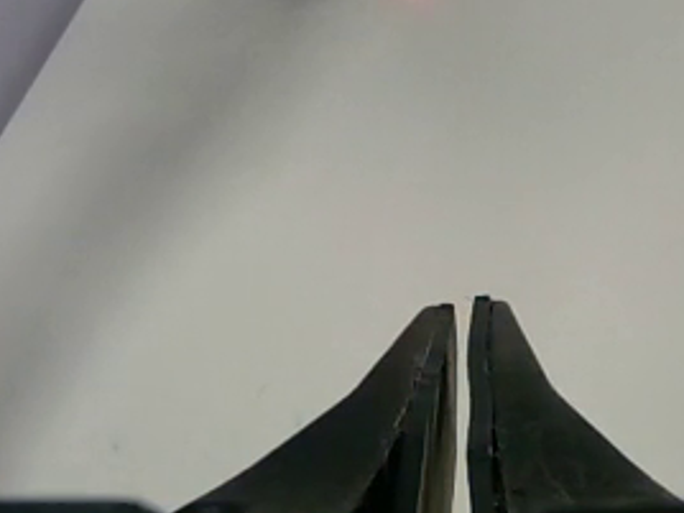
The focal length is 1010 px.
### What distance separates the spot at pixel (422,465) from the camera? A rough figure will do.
roughly 9cm

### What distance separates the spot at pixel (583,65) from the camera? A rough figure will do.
roughly 49cm

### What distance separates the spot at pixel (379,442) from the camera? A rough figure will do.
roughly 9cm

